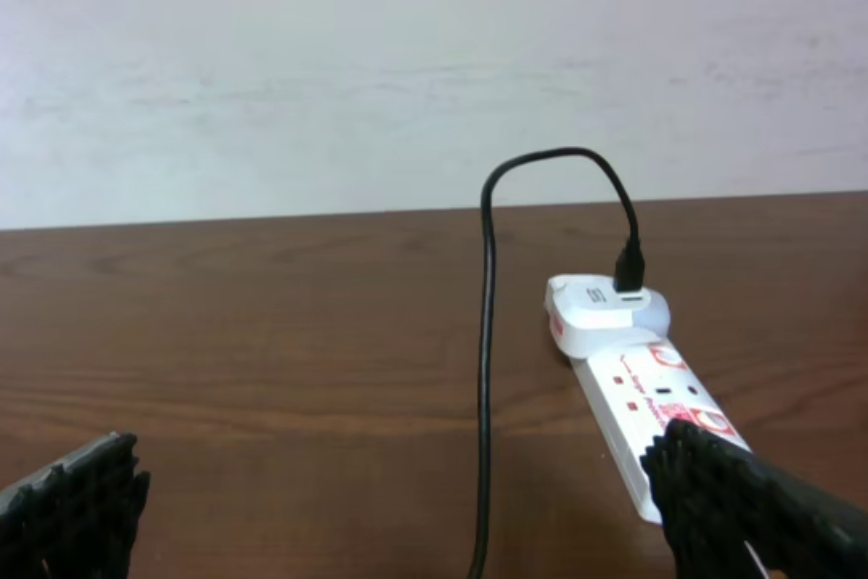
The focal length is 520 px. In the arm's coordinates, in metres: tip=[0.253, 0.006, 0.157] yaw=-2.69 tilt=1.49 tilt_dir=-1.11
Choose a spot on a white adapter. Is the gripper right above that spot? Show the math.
White adapter: at (645, 391)
Spot straight below the gripper: below the image
Offset right in the image ~ 0.143 m
Offset up in the image ~ 0.171 m
Image right, in the arm's axes = (cos(yaw), sin(yaw)) = (cos(-2.69), sin(-2.69)) = (-0.900, -0.436)
Image up, in the arm's axes = (-sin(yaw), cos(yaw)) = (0.436, -0.900)
Move = offset right * image right + offset up * image up = 0.143 * (-0.900, -0.436) + 0.171 * (0.436, -0.900) = (-0.054, -0.216) m
New position = tip + move = (0.253, 0.006) + (-0.054, -0.216) = (0.199, -0.210) m
Length of the move = sqrt((-0.054)**2 + (-0.216)**2) = 0.223 m
Lined up (within 0.02 m)? 0.223 >= 0.02, so no
